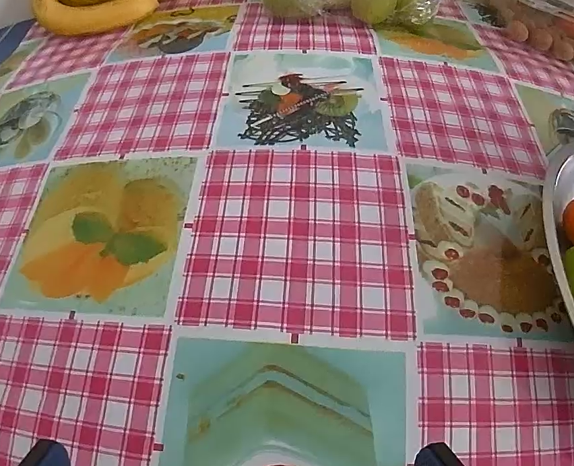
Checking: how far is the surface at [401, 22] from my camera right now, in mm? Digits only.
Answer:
355
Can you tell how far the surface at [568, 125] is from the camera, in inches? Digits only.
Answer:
11.5
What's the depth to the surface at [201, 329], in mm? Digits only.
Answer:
194
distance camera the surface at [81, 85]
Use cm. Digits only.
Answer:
32.4
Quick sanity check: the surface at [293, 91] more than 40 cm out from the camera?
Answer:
Nope.
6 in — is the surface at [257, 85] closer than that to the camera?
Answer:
Nope.
